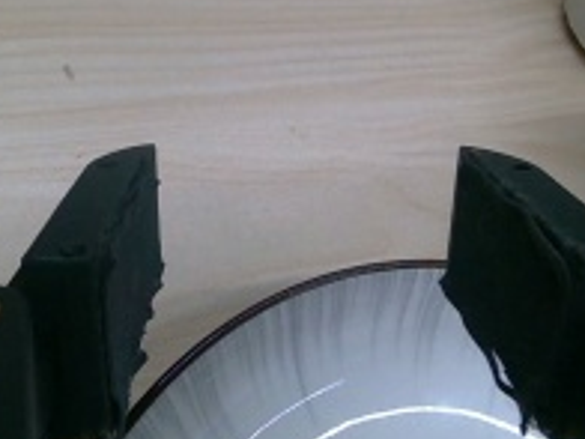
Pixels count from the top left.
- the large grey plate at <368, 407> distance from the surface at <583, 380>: 82 millimetres
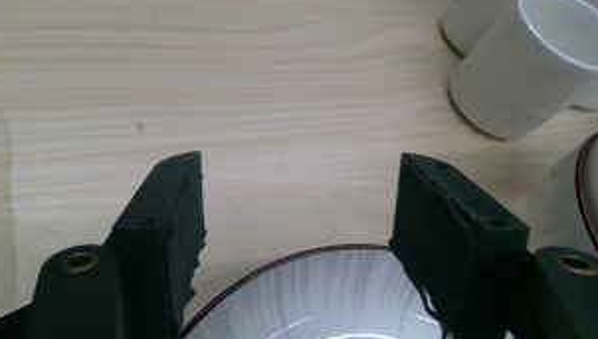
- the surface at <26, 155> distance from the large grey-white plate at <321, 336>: 146 millimetres
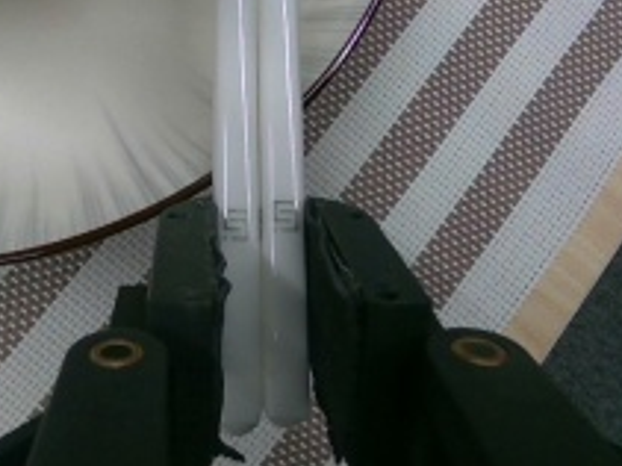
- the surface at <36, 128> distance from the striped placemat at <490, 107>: 103 millimetres
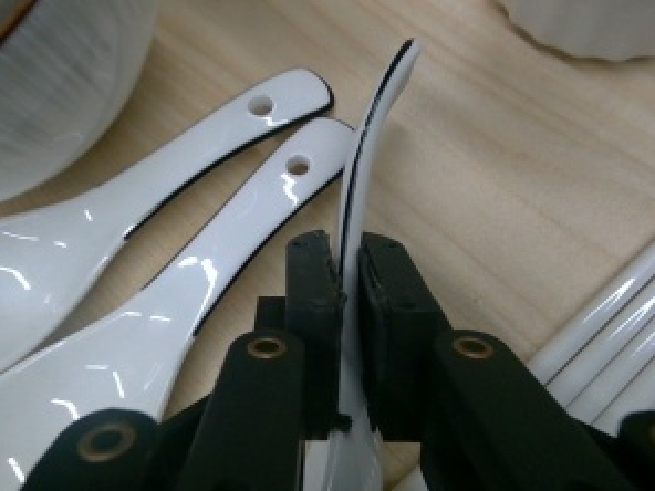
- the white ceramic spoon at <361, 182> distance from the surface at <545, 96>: 58 millimetres
